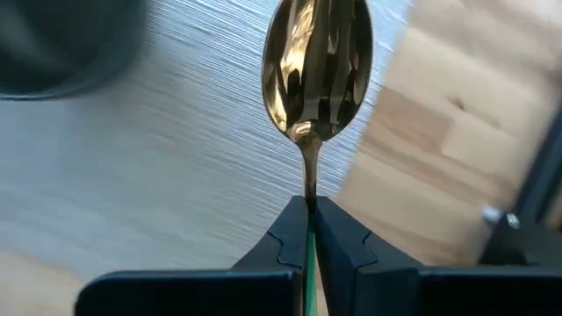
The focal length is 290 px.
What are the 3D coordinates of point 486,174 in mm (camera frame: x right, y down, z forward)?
(191, 14, 268)

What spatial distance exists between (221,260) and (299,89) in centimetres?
20.9

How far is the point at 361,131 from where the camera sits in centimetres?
25.8

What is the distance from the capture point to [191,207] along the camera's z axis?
25.1cm

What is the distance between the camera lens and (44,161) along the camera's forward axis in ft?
0.791

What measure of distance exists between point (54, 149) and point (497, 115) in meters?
0.400

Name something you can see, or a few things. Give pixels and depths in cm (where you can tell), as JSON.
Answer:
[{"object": "gold spoon", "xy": [319, 69], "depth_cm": 8.7}, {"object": "green handle", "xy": [309, 254]}]

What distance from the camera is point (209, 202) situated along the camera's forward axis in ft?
0.827

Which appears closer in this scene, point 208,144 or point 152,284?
point 152,284

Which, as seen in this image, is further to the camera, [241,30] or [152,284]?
[241,30]

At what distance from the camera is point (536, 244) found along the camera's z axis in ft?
0.847

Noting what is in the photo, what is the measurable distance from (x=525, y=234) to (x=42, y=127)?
0.439m

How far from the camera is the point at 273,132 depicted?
9.98 inches

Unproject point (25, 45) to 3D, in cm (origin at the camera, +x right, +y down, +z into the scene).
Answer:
(-21.5, -9.5, 23.4)

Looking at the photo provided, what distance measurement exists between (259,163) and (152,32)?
5.73 inches

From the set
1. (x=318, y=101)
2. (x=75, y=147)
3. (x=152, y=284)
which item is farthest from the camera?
(x=75, y=147)

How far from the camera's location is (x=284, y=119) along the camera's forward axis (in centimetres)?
9.3

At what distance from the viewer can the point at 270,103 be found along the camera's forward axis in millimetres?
92
